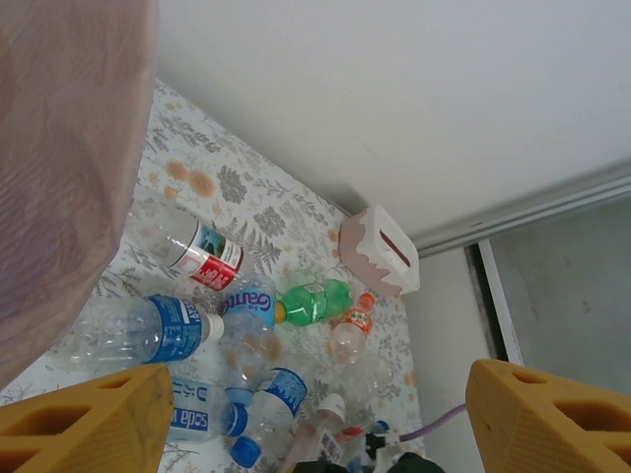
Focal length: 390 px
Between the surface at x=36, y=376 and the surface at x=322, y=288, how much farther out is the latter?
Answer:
28.1 centimetres
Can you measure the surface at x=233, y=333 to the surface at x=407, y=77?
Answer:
46.7 centimetres
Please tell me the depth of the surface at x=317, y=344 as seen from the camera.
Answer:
63.7 centimetres
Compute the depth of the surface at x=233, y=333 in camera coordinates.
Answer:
47.5 centimetres
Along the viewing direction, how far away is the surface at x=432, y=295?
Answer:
106.0 centimetres
